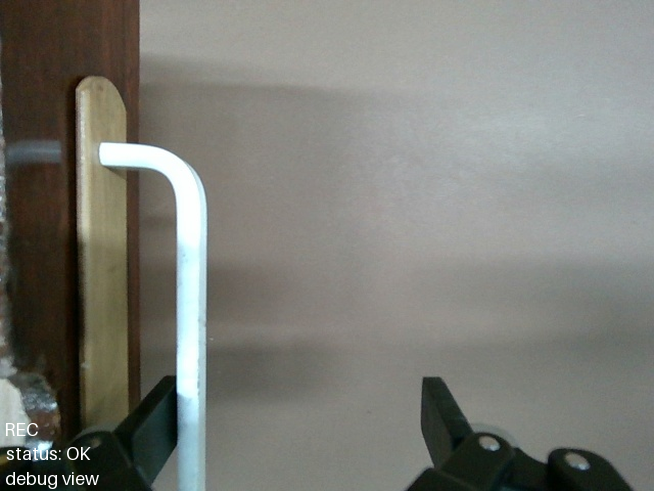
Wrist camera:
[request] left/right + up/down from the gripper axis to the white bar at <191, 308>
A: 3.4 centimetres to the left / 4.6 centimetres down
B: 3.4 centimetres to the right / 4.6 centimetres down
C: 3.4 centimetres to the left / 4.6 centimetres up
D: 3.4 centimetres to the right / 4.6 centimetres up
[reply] C
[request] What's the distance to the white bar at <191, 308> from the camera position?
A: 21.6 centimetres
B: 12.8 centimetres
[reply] B
